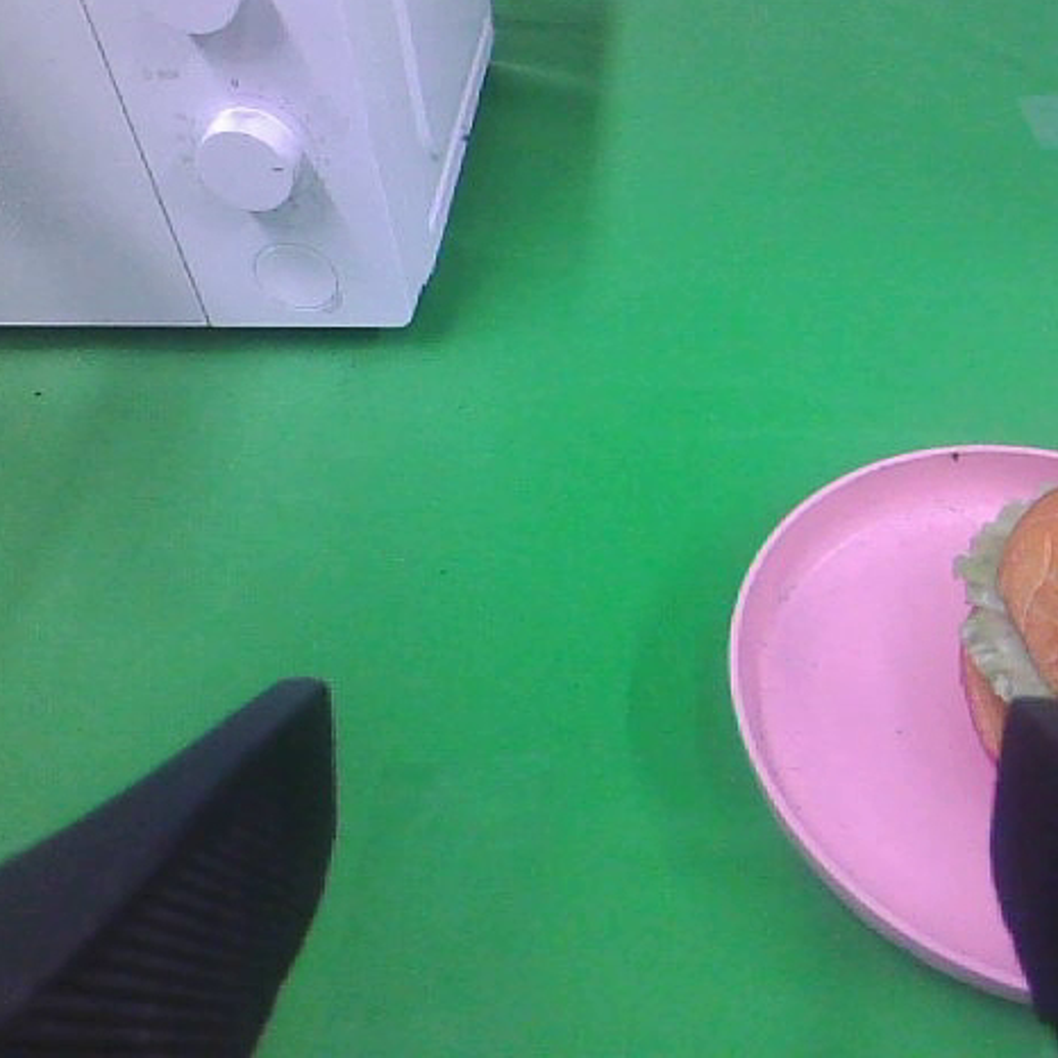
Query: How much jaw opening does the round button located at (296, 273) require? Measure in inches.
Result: 1.3 inches
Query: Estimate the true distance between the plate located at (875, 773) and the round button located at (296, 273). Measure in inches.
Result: 12.5 inches
